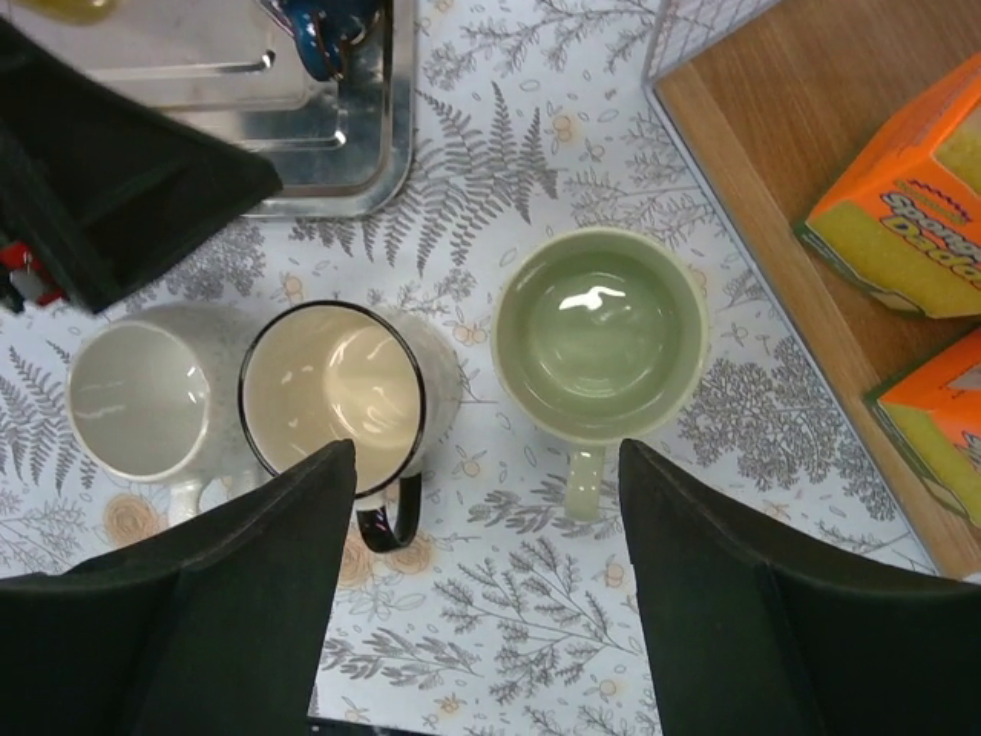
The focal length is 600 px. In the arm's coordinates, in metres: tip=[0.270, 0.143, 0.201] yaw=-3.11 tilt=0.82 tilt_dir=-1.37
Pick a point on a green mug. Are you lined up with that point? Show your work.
Green mug: at (601, 328)
Going straight down, the gripper lands at: (534, 404)
Offset right in the image ~ 0.027 m
Offset up in the image ~ 0.032 m
Image right, in the arm's axes = (cos(yaw), sin(yaw)) = (cos(-3.11), sin(-3.11)) = (-1.000, -0.032)
Image up, in the arm's axes = (-sin(yaw), cos(yaw)) = (0.032, -1.000)
Move = offset right * image right + offset up * image up = 0.027 * (-1.000, -0.032) + 0.032 * (0.032, -1.000) = (-0.026, -0.033) m
Target = tip + move = (0.270, 0.143) + (-0.026, -0.033) = (0.244, 0.110) m
Distance to move = sqrt((-0.026)**2 + (-0.033)**2) = 0.042 m
Lined up (within 0.02 m)? 0.042 >= 0.02, so no
